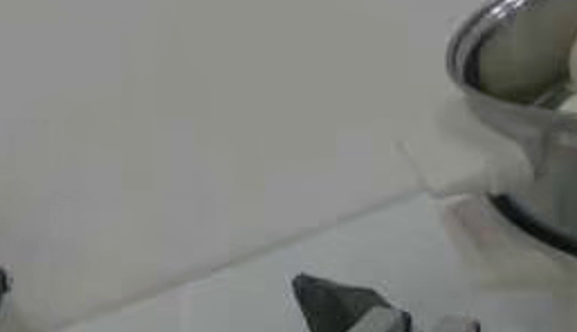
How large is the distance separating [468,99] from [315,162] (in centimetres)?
34.7

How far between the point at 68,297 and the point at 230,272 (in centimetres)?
17.3

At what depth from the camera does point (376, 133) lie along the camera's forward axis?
0.749 m

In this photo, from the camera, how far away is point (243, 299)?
2.332ft

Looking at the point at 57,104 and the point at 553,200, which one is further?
the point at 57,104

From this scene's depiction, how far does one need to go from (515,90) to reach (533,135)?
0.150m

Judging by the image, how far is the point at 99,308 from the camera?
2.529 feet

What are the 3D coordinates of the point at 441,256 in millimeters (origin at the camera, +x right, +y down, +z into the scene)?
(123, 75, 673)

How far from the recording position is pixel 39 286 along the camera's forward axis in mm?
755

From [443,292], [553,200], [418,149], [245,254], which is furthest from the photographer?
[245,254]

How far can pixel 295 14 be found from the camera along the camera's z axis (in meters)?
0.698

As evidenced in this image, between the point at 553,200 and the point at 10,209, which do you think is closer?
the point at 553,200

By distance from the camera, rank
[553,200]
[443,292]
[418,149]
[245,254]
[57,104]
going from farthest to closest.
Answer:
[245,254]
[57,104]
[443,292]
[418,149]
[553,200]

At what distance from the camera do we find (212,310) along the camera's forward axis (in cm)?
71.2

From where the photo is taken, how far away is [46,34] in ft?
2.196

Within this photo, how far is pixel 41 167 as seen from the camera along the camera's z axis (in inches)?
28.02

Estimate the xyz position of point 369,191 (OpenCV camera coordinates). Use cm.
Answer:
(7.4, 2.4, 76.8)

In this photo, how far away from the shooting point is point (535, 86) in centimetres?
51.3

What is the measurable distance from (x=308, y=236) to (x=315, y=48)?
190 millimetres

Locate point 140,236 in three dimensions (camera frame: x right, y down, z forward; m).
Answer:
(-0.152, 0.072, 0.750)

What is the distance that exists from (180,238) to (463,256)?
380 millimetres

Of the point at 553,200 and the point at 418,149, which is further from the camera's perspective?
the point at 418,149

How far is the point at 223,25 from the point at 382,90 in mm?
164
